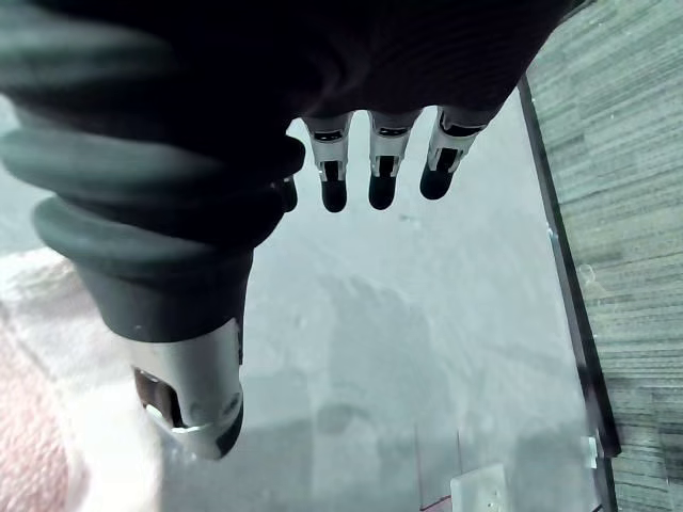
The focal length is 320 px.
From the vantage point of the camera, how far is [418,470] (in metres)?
0.244

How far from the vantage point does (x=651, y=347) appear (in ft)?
1.592

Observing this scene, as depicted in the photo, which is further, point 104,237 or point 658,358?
point 658,358

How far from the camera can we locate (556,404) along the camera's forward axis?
1.397 feet

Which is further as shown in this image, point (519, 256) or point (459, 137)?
point (519, 256)

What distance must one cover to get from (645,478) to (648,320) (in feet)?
0.772

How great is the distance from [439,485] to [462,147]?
258 mm

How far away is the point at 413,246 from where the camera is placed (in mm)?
302

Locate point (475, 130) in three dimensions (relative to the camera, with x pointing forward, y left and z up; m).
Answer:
(0.111, -0.049, 0.047)

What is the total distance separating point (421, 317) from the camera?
11.26 inches

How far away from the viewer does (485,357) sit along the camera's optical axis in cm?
33.9

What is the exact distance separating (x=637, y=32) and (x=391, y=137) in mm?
764

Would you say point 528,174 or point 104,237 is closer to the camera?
point 104,237

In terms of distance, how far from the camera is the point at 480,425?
12.11 inches

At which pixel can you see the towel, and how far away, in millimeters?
[44, 427], 120 millimeters

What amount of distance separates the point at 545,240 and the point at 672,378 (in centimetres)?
26.4

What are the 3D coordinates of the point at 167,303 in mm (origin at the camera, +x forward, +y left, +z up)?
(49, 25, -6)

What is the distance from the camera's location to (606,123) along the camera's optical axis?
577 mm
